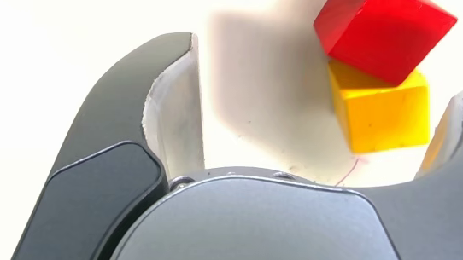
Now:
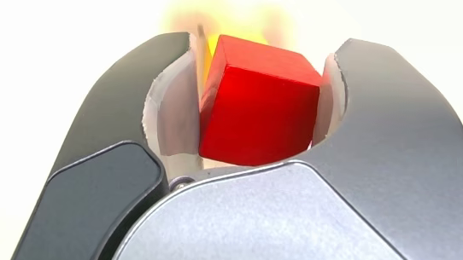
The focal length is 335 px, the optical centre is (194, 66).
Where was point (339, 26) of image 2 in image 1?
out of view
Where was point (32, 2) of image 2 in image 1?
[149, 21]
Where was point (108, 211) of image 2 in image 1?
on the gripper
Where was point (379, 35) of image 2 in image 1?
out of view
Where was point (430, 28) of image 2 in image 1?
out of view
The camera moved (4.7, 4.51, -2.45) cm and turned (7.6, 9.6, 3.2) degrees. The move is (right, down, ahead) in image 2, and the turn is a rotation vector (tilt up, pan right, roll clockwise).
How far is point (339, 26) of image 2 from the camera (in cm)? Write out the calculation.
In image 1: out of view, so can't triangulate
Depth ≈ 24.2 cm
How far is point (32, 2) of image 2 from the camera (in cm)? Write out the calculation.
In image 1: (149, 21)
Lens distortion: small
With the camera's turn undone = (149, 21) rotated by (-7.6, -9.6, -3.2) degrees = (89, 69)
Parallax in y = 69 - 2 = 67 px
Pixels from centre = 69 - 66 = 3 px
Depth = (focal length · move down - pixels from centre · move ahead) / parallax = (335 · 4.51 - 3 · (-2.45)) / 67 = (1510.85 - (-7.35)) / 67 = 1518.2 / 67 = 22.7 cm
